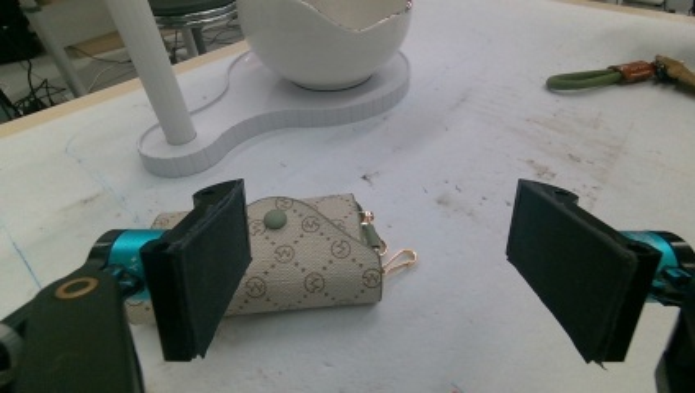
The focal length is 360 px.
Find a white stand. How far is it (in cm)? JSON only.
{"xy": [261, 105], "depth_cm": 28.0}
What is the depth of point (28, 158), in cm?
25.8
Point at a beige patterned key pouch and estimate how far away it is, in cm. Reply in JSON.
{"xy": [317, 267], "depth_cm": 15.1}
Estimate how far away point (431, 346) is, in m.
0.152
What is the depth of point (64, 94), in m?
1.511
